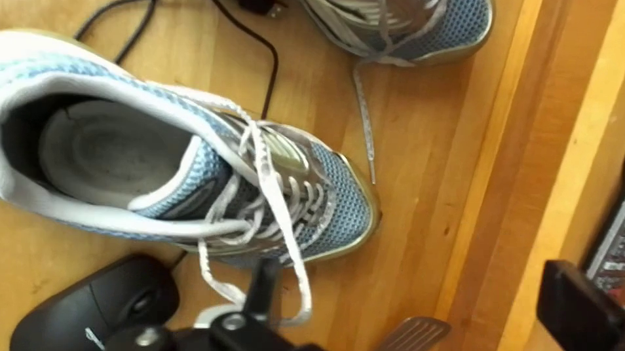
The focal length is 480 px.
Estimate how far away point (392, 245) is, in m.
0.449
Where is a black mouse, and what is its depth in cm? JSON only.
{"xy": [126, 296], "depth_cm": 30.5}
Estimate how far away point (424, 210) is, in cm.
45.3
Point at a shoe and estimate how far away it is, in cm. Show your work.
Position in the image: (435, 29)
Edges: (317, 26), (491, 26)
Apparent span = 491 − 317 = 174 px
Real span ≈ 12.3 cm
Depth = focal length × real span / apparent span = 480 × 12.3 / 174 = 33.9 cm
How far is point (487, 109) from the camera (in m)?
0.447
